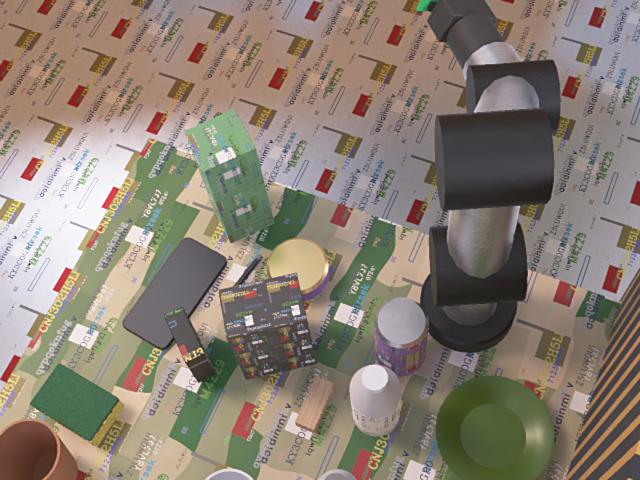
Find out if the phone at (174, 291) is farther than 2m from the camera
Write 1 for yes and 0 for no. Answer: 0
What's the z-distance of the block at (315, 404) from the camera? Answer: The camera is separated from the block at (315, 404) by 1.17m.
What is the distance between the phone at (174, 291) and the block at (315, 404), measured point to point? Answer: In the real scene, the phone at (174, 291) and the block at (315, 404) are separated by 0.26m, point to point.
In terms of distance from the camera, does pixel (448, 22) exceed pixel (299, 60)? Write 1 for yes and 0 for no. Answer: 0
How much distance separates the camera from the sponge at (77, 404)? Answer: The distance between the lens and the sponge at (77, 404) is 1.18m.
